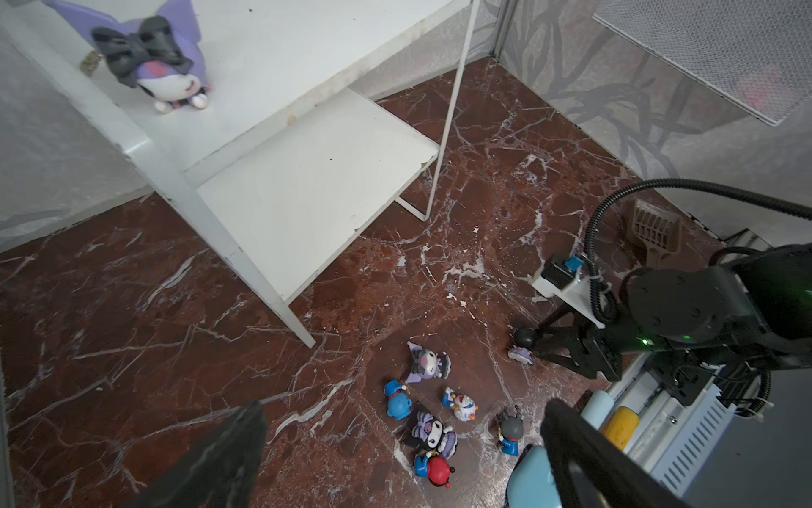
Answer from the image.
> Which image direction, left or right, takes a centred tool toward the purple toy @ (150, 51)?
left
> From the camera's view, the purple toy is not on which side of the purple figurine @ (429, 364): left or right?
right
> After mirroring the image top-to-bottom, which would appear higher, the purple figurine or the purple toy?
the purple figurine
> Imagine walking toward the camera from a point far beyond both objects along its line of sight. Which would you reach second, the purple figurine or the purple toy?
the purple toy
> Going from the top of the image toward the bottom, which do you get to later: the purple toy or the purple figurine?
the purple figurine
